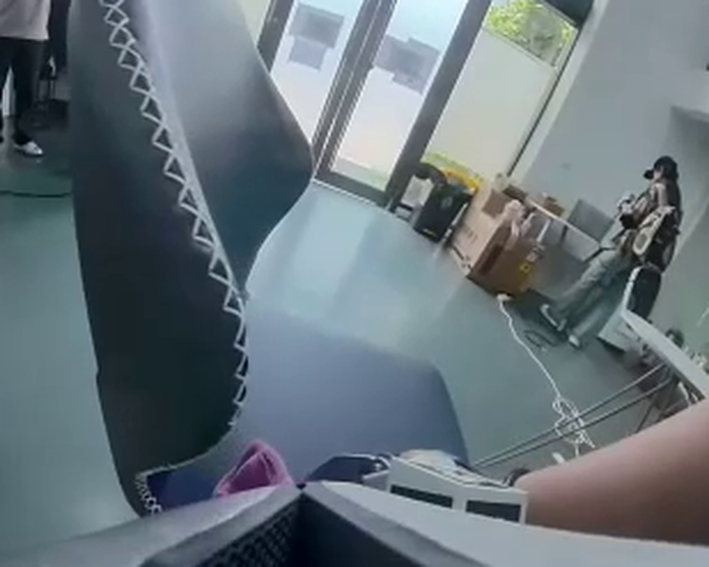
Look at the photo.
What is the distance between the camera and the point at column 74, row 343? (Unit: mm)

758 millimetres.

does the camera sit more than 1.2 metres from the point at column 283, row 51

Yes.

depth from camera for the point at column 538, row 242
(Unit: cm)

268.6 centimetres.

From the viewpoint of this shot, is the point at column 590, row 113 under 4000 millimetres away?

Yes.

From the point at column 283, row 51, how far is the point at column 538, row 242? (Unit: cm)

270.4 centimetres.

